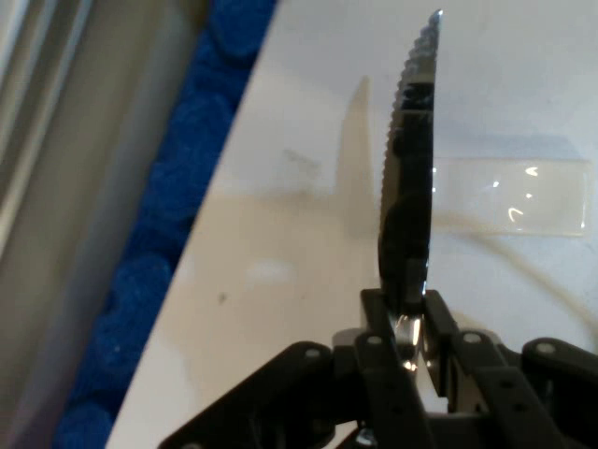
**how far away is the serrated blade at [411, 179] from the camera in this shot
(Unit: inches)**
6.0 inches

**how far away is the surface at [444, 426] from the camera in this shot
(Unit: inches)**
4.1 inches

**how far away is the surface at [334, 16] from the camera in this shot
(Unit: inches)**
10.2 inches

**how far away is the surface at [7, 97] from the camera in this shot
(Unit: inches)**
11.8 inches

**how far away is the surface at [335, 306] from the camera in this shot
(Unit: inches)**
10.3 inches

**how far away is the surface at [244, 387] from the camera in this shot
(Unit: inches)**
4.8 inches

